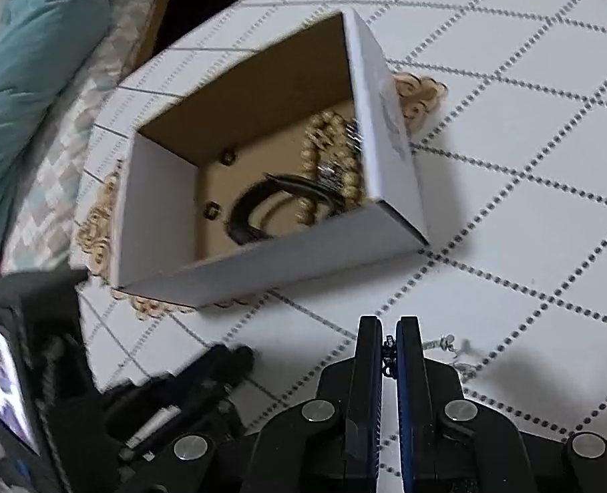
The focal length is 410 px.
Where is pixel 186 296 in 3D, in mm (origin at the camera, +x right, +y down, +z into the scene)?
(-76, 32, 257)

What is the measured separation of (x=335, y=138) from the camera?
0.253 metres

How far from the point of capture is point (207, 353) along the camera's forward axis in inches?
9.65

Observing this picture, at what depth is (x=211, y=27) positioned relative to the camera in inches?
15.65

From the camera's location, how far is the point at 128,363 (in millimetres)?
326

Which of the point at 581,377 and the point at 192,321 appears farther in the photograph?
the point at 192,321

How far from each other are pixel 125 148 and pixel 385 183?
0.356 m

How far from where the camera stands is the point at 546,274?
0.173 meters

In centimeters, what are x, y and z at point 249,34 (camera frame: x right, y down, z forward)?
(-5.9, -19.7, 35.3)

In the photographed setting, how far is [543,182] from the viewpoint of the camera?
0.601ft

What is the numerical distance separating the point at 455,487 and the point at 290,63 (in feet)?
0.762

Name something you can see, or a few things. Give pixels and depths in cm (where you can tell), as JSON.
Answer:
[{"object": "white cardboard box", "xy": [271, 268], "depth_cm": 21.6}, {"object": "teal duvet", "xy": [44, 37]}, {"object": "silver chain", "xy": [448, 348]}, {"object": "table", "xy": [558, 171], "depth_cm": 17.9}]

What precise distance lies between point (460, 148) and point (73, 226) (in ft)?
1.553

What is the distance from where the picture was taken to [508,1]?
217 millimetres

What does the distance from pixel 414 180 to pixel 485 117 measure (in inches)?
2.27

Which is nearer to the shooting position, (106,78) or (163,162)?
(163,162)

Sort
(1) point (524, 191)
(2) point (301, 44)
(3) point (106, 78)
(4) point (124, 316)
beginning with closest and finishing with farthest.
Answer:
(1) point (524, 191), (2) point (301, 44), (4) point (124, 316), (3) point (106, 78)

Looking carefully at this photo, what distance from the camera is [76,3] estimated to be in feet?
1.623
